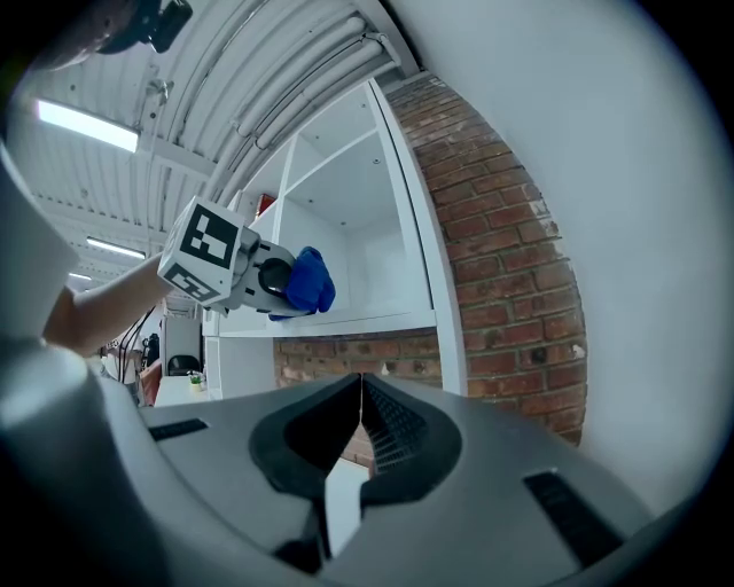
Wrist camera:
Q1. Report the depth value at the blue cloth near (x=309, y=280). Use centimeters.
A1. Roughly 22.3 cm.

Q2. What's the distance between the blue cloth near (x=309, y=280) and the spot at (x=270, y=167)? Use centimeters.
A2. Straight line: 65.6 cm.

Q3. what depth is the spot at (x=276, y=295) at
Use centimeters.
A3. I'd say 21.6 cm.

Q4. Between the spot at (x=270, y=167) and the spot at (x=479, y=209), which is at greater depth?
A4. The spot at (x=270, y=167), it's more distant.

Q5. Straight-line distance, the spot at (x=276, y=295) to the spot at (x=337, y=249)? Use centimeters.
A5. Estimated: 32.0 cm.

Q6. Can you estimate how far the spot at (x=247, y=249) is from the spot at (x=479, y=209)? Use centimeters.
A6. approx 53.5 cm

Q7. What's the camera depth reading for the spot at (x=241, y=422)? Use centimeters.
A7. Estimated at 4.2 cm.

Q8. What's the camera's distance to the spot at (x=362, y=203)? Use centimeters.
A8. Roughly 42.1 cm from the viewpoint.

